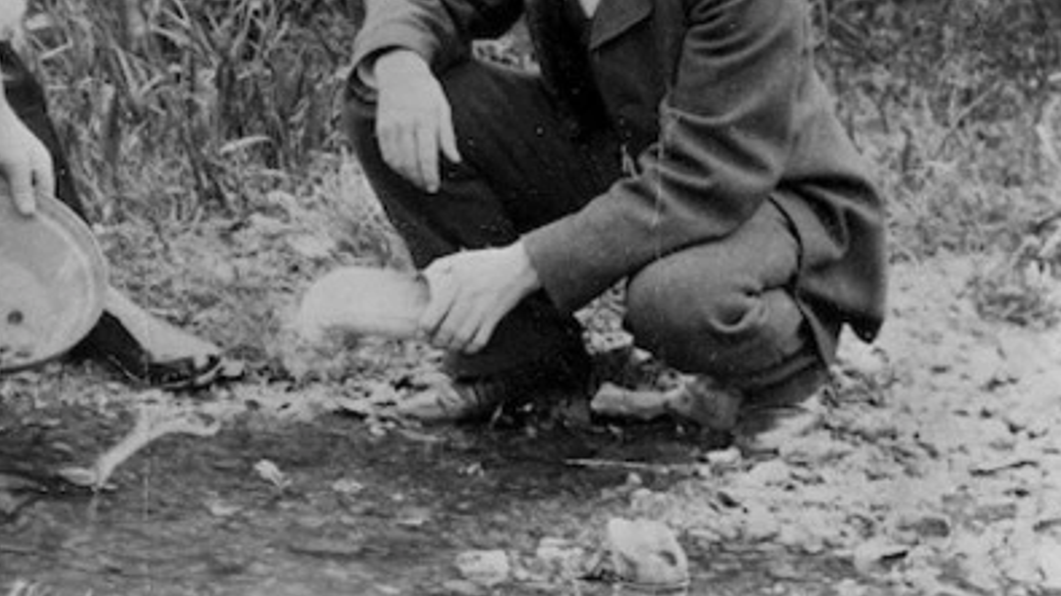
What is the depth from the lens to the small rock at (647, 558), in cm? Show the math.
Edge pixels: (607, 553), (686, 553)
Physical size across the view ≈ 12.9 cm
Size in the image = 686 - 607 = 79 px
Focal length ≈ 2560 px
Distance from the camera = focal length × physical size / size in the image = 2560 × 12.9 / 79 = 418.0 cm
